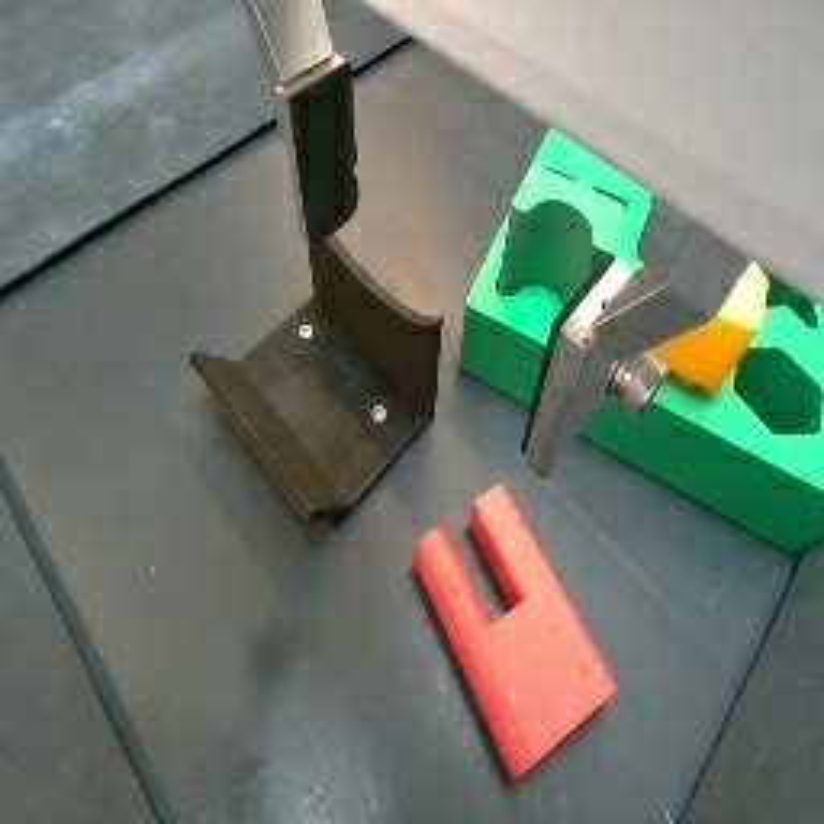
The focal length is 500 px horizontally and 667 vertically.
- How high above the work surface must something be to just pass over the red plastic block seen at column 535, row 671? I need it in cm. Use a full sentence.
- The top of the red plastic block seen at column 535, row 671 is 2.4 cm above the work surface.
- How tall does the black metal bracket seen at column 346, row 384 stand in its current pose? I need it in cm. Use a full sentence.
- In this pose, the height of the black metal bracket seen at column 346, row 384 is 6.1 cm.
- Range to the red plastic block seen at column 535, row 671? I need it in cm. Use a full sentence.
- The range from the camera to the red plastic block seen at column 535, row 671 is 24.9 cm.
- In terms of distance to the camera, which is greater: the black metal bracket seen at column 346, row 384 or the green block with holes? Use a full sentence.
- As for the black metal bracket seen at column 346, row 384 and the green block with holes, the farther away is the black metal bracket.
